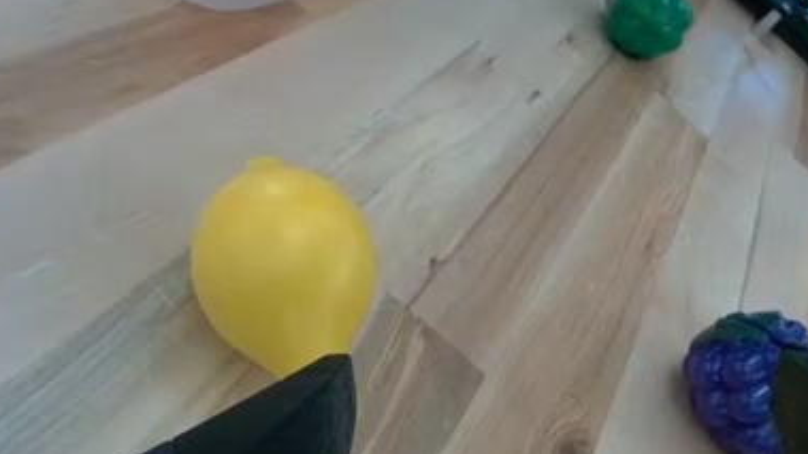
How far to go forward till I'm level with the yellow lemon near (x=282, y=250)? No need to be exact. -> 5 cm
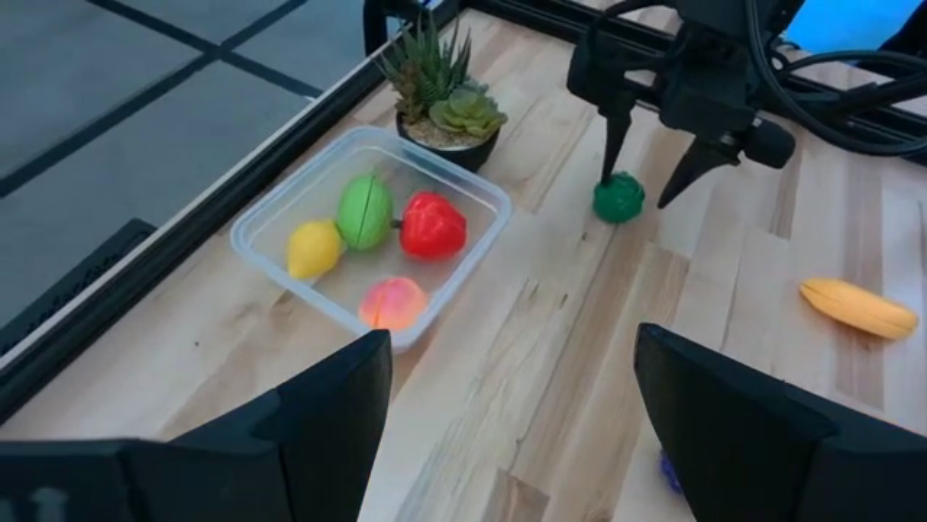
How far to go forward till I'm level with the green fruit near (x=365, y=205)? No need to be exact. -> 30 cm
